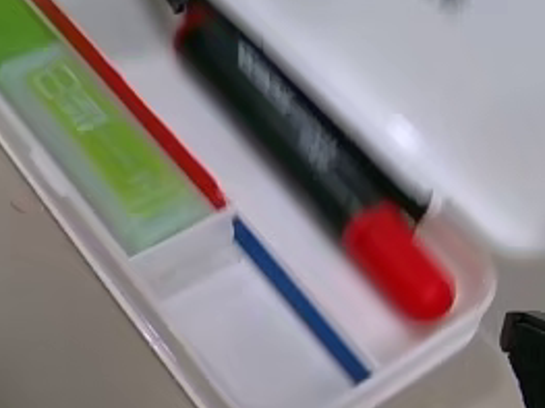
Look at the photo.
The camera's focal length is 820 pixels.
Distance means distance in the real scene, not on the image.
> How distant is pixel (251, 266) from pixel (427, 187)?
5.3 cm
> Guess how far pixel (268, 65) is from the lens.
26.0 cm
> what is distance of pixel (454, 367) to the camera
22.8 cm
> How far from the camera would you say pixel (3, 278) is?
20.5 cm
> So how far away from us is pixel (427, 187) in this picture?
23.5 cm
> What's the range from the camera to pixel (280, 344)?
21.8 cm
> Work out how far pixel (251, 266) is from the camera's viewpoint.
23.5 cm
> What's the distance from my viewpoint to pixel (27, 172)?
23.2 cm
